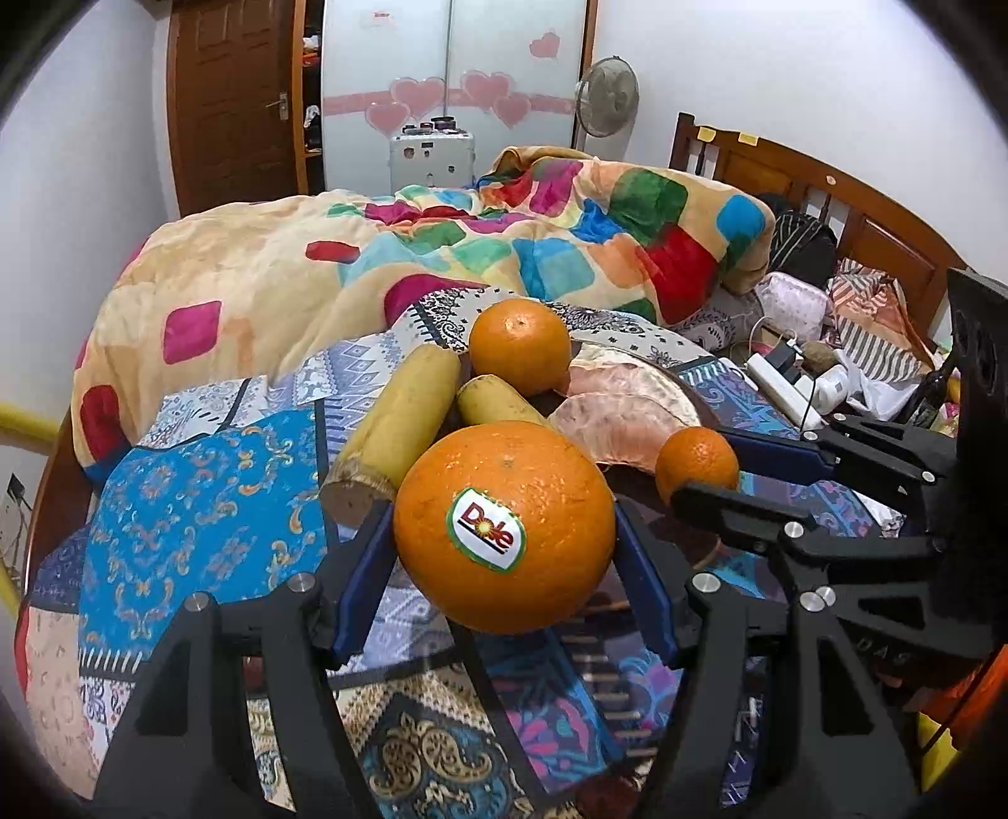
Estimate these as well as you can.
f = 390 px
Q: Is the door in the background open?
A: No, it's closed.
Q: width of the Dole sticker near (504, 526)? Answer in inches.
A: 0.8
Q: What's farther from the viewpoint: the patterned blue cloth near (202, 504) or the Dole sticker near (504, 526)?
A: patterned blue cloth
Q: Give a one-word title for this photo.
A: Fruit
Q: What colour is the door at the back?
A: Dark brown
